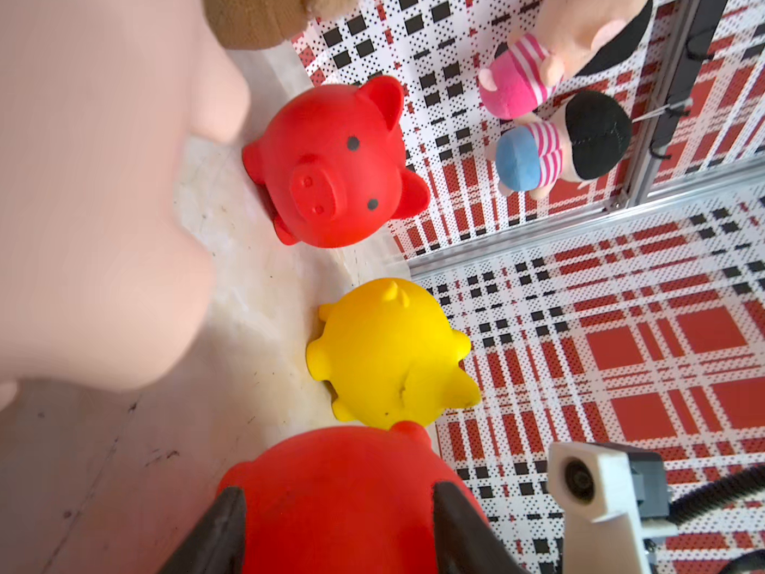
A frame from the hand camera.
Prompt: Follow the gripper's pointing line: does it get within 30 millimetres of the yellow piggy bank located at (386, 352)?
[1] No
[2] Yes
Response: 1

Prompt: Does the extended centerline of the gripper come within 30 millimetres of the pig located at (325, 159)?
[1] Yes
[2] No
Response: 2

Prompt: In the approach direction, what's the distance between the fingertips and the pig located at (325, 159)?
[1] 169 millimetres
[2] 87 millimetres
[3] 326 millimetres
Response: 1

